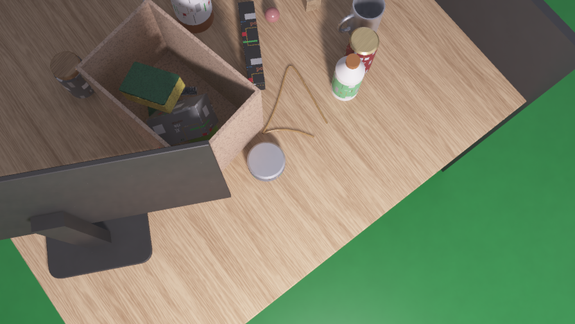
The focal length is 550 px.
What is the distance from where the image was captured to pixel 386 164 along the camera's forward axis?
1.245 metres

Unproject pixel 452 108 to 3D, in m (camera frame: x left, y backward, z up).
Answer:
(-0.386, -1.282, 0.124)

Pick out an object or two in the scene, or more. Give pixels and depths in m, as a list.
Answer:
- jar [70, 74]: 1.156 m
- bottle [347, 77]: 1.169 m
- mug [366, 11]: 1.321 m

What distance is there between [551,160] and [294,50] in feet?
3.872

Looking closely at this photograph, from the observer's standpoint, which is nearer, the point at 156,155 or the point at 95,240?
the point at 156,155

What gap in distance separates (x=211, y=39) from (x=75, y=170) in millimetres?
672

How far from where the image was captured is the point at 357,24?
125.4cm

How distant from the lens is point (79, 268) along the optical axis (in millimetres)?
1165

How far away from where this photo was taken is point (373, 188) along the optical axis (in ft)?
4.039

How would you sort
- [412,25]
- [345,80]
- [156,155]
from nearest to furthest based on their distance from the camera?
[156,155] < [345,80] < [412,25]

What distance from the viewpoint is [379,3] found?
1.256 metres

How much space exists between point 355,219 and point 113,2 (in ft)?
2.550

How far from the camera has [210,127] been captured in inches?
43.97

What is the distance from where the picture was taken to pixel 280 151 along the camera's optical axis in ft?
3.975

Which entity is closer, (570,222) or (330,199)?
(330,199)

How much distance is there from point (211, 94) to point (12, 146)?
462 millimetres

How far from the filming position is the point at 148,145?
49.02 inches

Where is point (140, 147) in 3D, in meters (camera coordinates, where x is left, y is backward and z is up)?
(0.332, -1.244, 0.033)
